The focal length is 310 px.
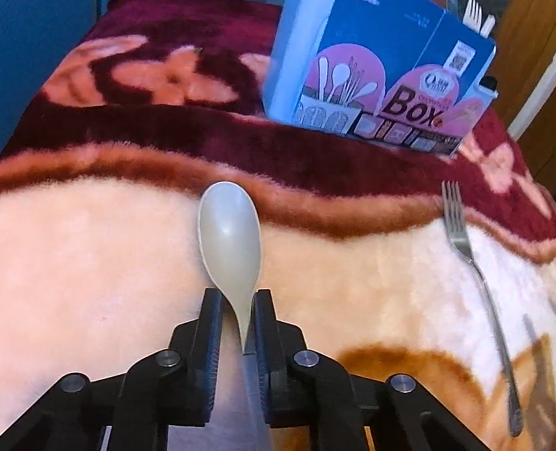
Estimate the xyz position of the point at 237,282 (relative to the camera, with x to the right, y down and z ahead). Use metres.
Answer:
(-0.016, 0.023, 0.121)

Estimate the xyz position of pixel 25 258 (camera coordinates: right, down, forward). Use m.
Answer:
(-0.114, 0.016, 0.107)

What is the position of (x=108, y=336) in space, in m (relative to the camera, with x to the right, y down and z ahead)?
(-0.065, 0.044, 0.103)

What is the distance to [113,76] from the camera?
202 mm

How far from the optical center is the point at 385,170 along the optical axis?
0.673ft

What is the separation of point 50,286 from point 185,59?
210mm

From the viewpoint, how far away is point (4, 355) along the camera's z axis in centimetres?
8.2

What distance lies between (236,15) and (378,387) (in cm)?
40.4

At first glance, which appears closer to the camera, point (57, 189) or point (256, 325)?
point (256, 325)

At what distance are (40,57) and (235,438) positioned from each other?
55.8cm

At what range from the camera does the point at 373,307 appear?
0.143 meters

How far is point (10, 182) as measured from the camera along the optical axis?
0.405ft

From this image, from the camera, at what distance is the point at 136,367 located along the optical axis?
7.0 cm

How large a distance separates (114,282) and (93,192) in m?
0.052

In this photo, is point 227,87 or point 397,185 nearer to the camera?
point 397,185

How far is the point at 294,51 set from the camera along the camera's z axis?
17.1cm

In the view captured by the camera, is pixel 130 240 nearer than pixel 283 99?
Yes

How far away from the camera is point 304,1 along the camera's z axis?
0.475ft

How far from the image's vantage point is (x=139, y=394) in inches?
2.39

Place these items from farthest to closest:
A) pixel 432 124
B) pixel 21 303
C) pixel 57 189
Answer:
pixel 432 124 > pixel 57 189 > pixel 21 303

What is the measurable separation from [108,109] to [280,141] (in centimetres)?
11.6

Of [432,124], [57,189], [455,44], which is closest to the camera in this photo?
[57,189]

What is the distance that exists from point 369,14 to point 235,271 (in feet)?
0.511
